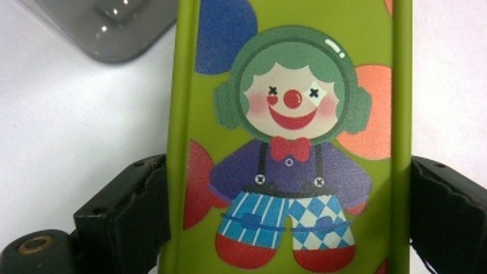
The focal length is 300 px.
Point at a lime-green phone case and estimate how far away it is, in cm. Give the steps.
Position in the image: (285, 254)
Opposite edges: (167, 162), (408, 162)
Span in pixels = 408 - 167 = 241 px
True span ≈ 6.8 cm
Depth = focal length * true span / span in pixels = 300 * 6.8 / 241 = 8.5 cm
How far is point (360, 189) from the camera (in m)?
0.08
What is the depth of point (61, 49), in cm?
14.0
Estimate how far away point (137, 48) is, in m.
0.14
